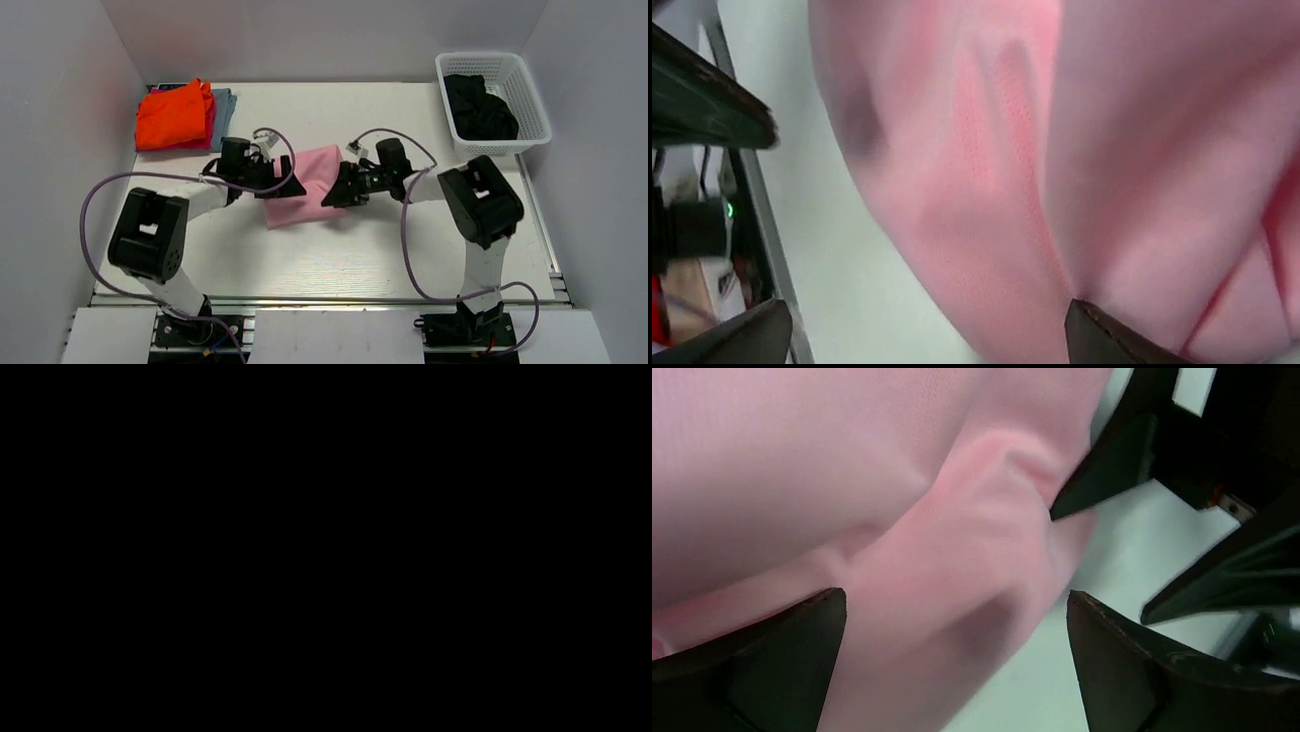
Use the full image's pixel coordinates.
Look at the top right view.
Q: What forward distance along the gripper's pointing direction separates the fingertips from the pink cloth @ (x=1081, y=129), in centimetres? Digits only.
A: 1.4
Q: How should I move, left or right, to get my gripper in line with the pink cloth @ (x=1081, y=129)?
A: right
